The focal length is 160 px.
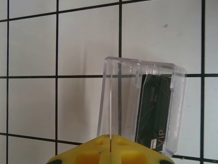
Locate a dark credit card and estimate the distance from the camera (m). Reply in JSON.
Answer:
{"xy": [153, 105], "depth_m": 0.168}

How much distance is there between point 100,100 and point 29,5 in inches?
7.83

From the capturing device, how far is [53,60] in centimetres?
24.5

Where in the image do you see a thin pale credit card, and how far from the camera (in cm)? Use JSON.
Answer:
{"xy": [110, 109], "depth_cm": 21.5}

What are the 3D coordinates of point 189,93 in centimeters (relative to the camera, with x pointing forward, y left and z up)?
(18.9, -9.7, -1.4)

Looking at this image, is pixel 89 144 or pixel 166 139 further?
pixel 166 139

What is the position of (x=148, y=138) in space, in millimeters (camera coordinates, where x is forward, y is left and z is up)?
(168, -42, -61)

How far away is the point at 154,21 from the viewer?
203 millimetres

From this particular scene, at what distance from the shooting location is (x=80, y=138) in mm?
229

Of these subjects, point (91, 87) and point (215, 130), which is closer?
point (215, 130)

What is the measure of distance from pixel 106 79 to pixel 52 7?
0.145m

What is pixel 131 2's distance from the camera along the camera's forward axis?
0.698 ft

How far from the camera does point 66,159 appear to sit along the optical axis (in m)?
0.063

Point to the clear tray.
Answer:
(139, 63)

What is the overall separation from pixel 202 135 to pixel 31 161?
25.8 cm

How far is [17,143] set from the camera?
26.2 centimetres

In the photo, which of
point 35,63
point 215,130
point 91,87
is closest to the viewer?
point 215,130

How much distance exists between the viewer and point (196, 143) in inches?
7.31

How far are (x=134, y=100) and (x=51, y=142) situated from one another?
0.486 feet

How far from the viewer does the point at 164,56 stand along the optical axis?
0.651 ft
